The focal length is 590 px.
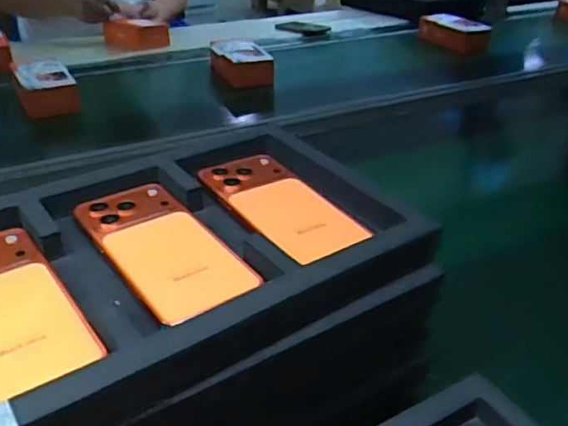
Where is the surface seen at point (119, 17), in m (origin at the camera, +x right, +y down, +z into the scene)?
(-0.417, -0.495, 1.494)

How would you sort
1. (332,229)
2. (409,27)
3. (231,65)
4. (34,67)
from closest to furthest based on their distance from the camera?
(332,229)
(34,67)
(231,65)
(409,27)

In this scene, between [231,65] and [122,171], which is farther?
[231,65]

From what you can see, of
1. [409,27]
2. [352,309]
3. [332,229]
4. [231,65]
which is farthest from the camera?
[409,27]

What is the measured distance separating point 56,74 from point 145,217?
2.508ft

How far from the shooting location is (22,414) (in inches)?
11.29

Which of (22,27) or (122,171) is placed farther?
(22,27)

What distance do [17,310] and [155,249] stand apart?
0.100 m

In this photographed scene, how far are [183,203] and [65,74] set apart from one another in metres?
0.757

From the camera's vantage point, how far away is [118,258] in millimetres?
418

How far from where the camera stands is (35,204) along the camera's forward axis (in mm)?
445

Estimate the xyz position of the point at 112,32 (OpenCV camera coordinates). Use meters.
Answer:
(-0.434, -0.455, 1.488)

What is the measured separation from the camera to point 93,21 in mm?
1508

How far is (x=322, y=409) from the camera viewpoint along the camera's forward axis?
456mm

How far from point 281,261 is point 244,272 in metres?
0.027

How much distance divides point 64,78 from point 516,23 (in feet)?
6.187

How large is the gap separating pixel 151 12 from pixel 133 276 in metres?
1.301

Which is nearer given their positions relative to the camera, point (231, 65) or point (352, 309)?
point (352, 309)

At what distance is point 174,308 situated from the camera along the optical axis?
0.372m

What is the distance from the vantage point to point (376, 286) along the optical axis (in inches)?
16.13

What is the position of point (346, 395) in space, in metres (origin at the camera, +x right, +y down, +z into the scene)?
(0.049, 0.142, 0.461)

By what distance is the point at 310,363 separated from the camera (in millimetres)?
452

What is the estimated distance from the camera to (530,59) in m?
2.244
